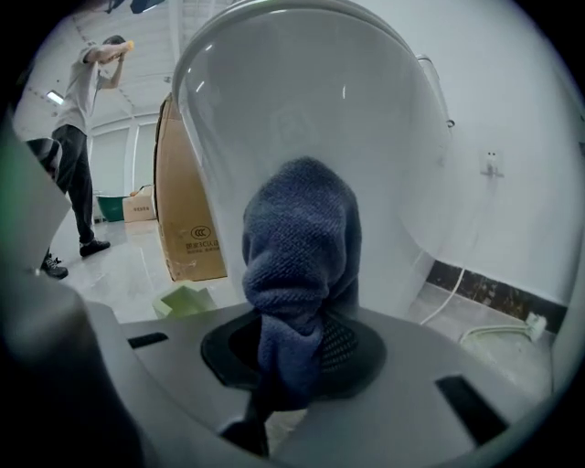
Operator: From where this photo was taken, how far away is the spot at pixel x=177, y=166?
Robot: Somewhere near 31.9 cm.
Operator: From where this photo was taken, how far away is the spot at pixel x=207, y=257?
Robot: Somewhere near 41.6 cm.
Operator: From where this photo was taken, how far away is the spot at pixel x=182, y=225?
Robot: Somewhere near 36.2 cm.
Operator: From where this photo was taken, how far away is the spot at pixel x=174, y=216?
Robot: Somewhere near 34.4 cm.
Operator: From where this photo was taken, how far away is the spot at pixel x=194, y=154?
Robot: Somewhere near 33.5 cm.
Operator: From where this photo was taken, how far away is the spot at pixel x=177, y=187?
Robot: Somewhere near 33.4 cm.
